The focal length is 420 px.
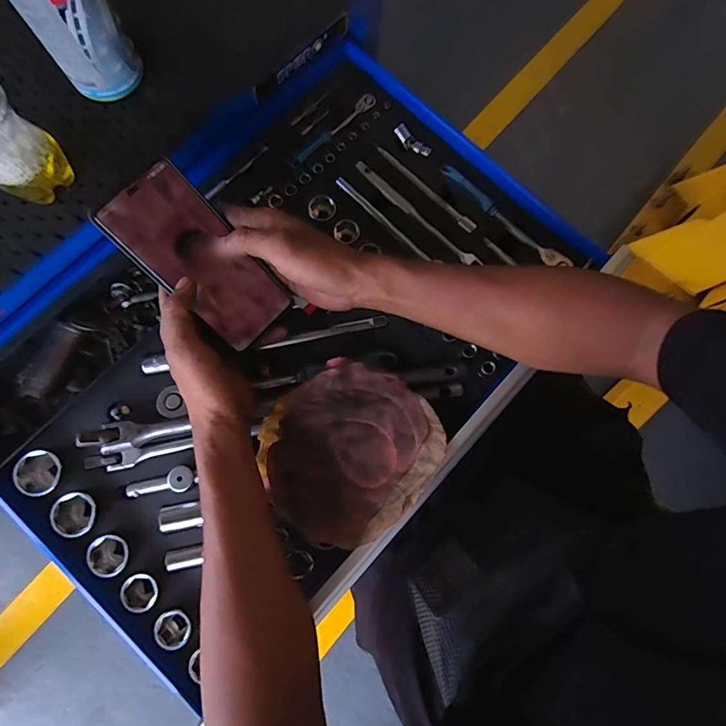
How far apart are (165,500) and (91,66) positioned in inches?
15.27

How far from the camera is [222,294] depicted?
0.383 m

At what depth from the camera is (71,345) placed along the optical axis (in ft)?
1.422

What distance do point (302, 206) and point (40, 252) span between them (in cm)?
24.7

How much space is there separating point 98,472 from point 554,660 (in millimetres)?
425

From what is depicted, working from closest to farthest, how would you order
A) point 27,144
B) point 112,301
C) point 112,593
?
1. point 27,144
2. point 112,593
3. point 112,301

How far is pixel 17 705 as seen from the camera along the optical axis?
3.835 ft

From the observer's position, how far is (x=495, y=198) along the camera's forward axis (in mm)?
487

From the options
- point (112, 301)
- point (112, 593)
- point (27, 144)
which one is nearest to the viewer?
point (27, 144)

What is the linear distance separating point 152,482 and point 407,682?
325mm

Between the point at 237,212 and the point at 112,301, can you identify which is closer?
the point at 237,212

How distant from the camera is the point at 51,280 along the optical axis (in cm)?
37.7

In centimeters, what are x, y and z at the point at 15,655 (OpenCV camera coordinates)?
(-98.7, 83.2, 120.0)

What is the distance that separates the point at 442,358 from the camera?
0.448 metres

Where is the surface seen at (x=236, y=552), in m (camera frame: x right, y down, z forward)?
(-0.098, 0.146, 0.326)

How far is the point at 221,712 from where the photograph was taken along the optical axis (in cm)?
28.5

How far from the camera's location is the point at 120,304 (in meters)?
0.457

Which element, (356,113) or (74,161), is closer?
(74,161)

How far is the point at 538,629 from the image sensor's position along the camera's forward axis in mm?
339

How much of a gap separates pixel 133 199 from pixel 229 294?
10.3 cm

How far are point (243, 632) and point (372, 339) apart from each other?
28.5 cm

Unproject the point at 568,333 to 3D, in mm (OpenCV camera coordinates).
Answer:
(172, -25, 352)
